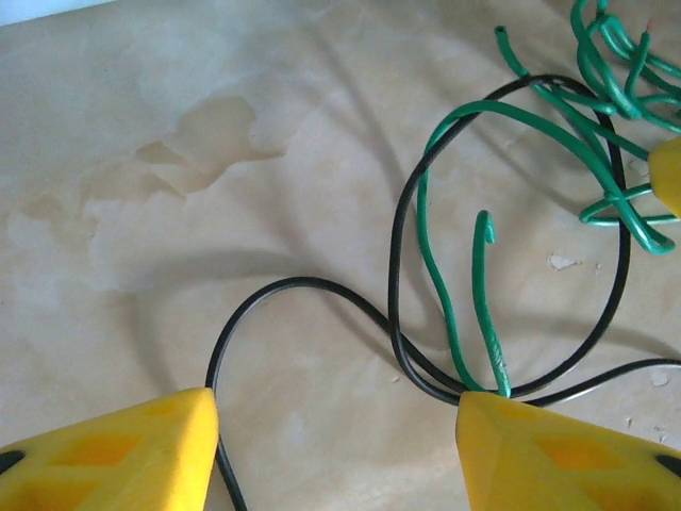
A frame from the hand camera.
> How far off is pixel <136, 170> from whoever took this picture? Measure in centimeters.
13.0
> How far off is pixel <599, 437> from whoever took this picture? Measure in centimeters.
7.0
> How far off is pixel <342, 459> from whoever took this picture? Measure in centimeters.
13.0
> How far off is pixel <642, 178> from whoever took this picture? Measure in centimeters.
15.7
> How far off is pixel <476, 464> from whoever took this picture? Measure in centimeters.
8.4
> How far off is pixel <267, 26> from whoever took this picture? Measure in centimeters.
14.2
